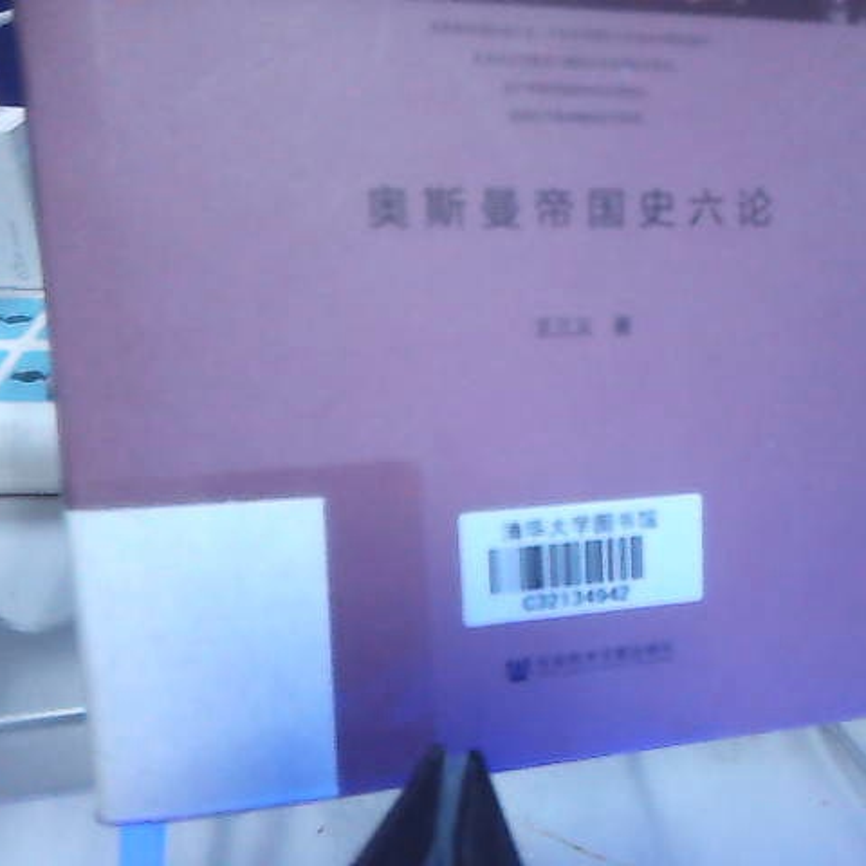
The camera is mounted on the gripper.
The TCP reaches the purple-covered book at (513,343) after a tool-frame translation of 0.005 m right, 0.031 m up and 0.052 m forward.
